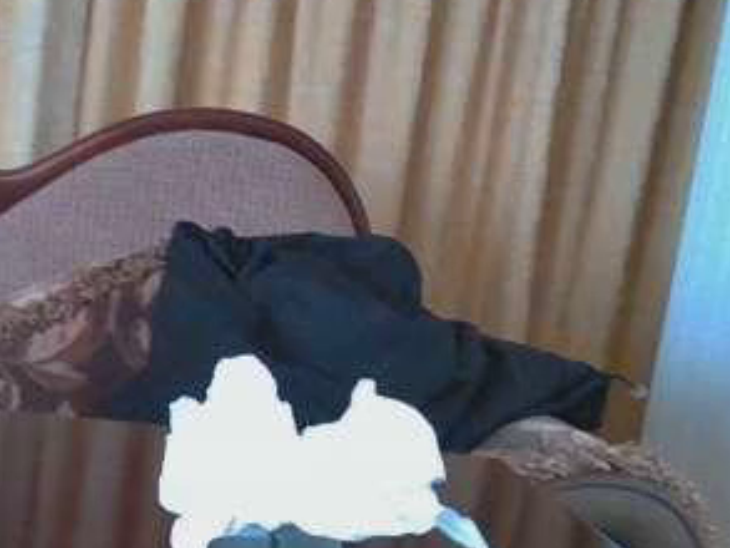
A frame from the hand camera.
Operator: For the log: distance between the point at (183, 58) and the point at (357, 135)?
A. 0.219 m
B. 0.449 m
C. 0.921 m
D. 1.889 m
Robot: B. 0.449 m
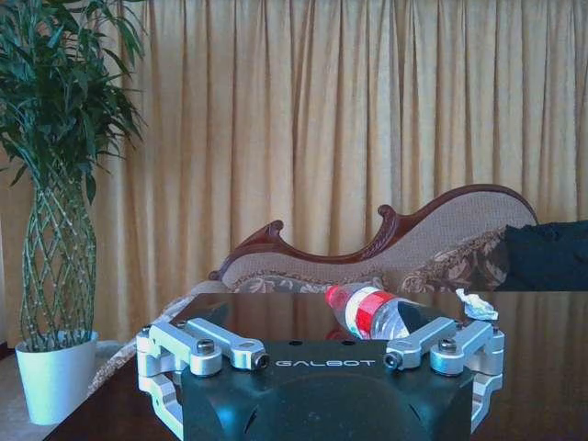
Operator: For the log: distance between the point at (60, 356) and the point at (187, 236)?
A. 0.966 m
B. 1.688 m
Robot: A. 0.966 m
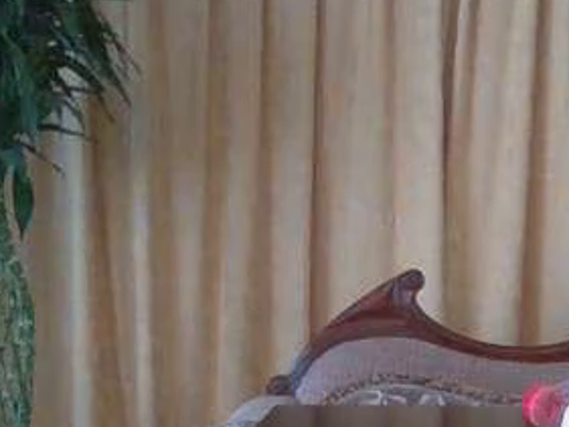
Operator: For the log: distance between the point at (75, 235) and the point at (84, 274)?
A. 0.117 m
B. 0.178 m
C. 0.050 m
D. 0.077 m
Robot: A. 0.117 m
